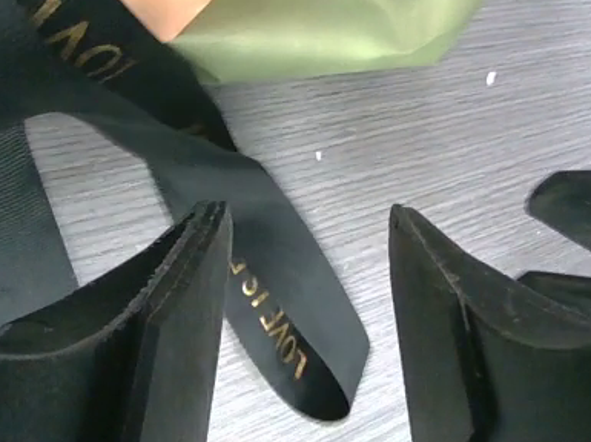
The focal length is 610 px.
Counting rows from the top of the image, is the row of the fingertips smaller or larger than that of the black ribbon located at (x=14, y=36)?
The row number is larger for the fingertips.
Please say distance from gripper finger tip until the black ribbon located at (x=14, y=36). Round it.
It measures 8 centimetres.
